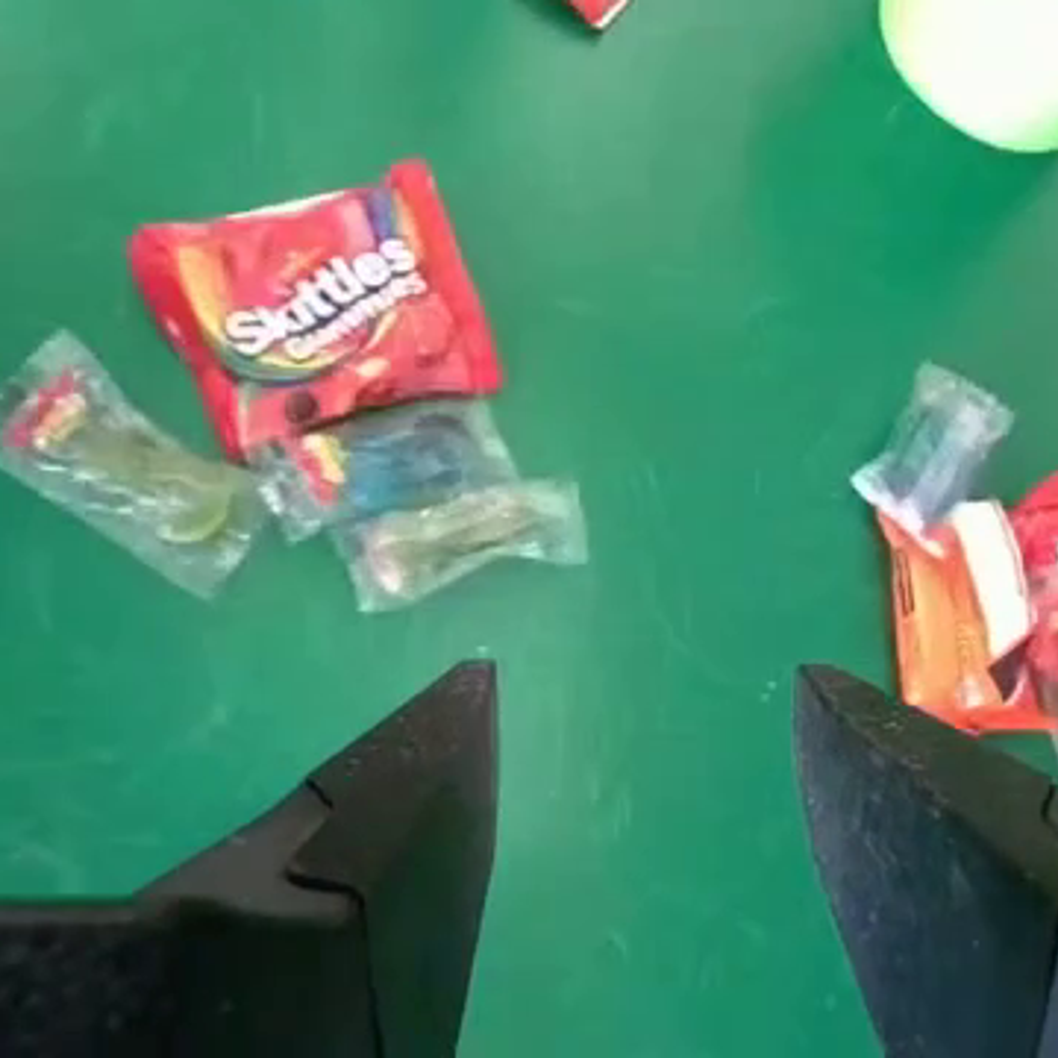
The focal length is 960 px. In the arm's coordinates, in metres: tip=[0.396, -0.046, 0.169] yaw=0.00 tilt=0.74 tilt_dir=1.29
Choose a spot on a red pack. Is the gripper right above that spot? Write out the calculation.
Red pack: at (310, 295)
Going straight down, the gripper lands at: (452, 818)
Gap right in the image ≈ -0.052 m
Gap up in the image ≈ 0.148 m
Image right, in the arm's axes = (cos(yaw), sin(yaw)) = (cos(0.00), sin(0.00)) = (1.000, 0.000)
Image up, in the arm's axes = (-sin(yaw), cos(yaw)) = (0.000, 1.000)
Move = gap right · image right + gap up · image up = -0.052 · (1.000, 0.000) + 0.148 · (0.000, 1.000) = (-0.052, 0.148) m
Target = tip + move = (0.396, -0.046) + (-0.052, 0.148) = (0.344, 0.102) m
Length of the move = √((-0.052)² + 0.148²) = 0.157 m
Lined up (within 0.02 m)? 0.157 ≥ 0.02, so no
